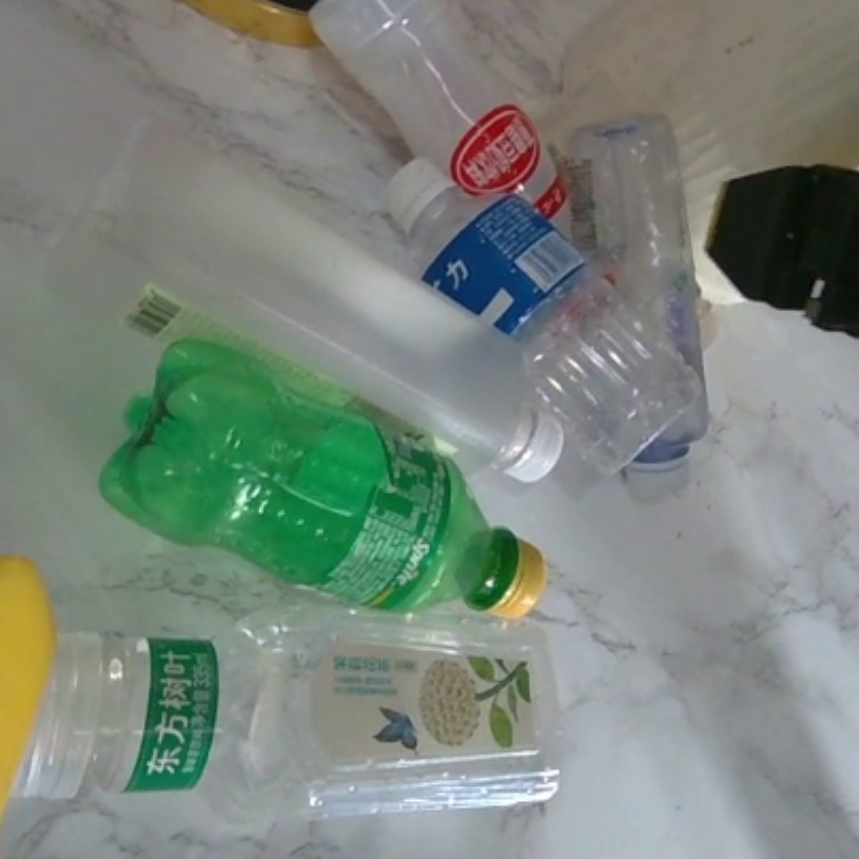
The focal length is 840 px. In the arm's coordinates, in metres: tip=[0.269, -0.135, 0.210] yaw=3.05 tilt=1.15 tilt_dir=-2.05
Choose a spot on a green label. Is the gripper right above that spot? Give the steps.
Green label: at (173, 715)
Going straight down, the gripper lands at: (16, 704)
Error right in the picture ≈ 0.029 m
Error up in the picture ≈ -0.003 m
Picture right, in the arm's axes = (cos(yaw), sin(yaw)) = (cos(3.05), sin(3.05)) = (-0.996, 0.091)
Picture up, in the arm's axes = (-sin(yaw), cos(yaw)) = (-0.091, -0.996)
Move = error right · picture right + error up · picture up = 0.029 · (-0.996, 0.091) + (-0.003) · (-0.091, -0.996) = (-0.029, 0.006) m
New position = tip + move = (0.269, -0.135) + (-0.029, 0.006) = (0.240, -0.129) m
Distance to move = √((-0.029)² + 0.006²) = 0.030 m
Lined up (within 0.02 m)? 0.030 ≥ 0.02, so no
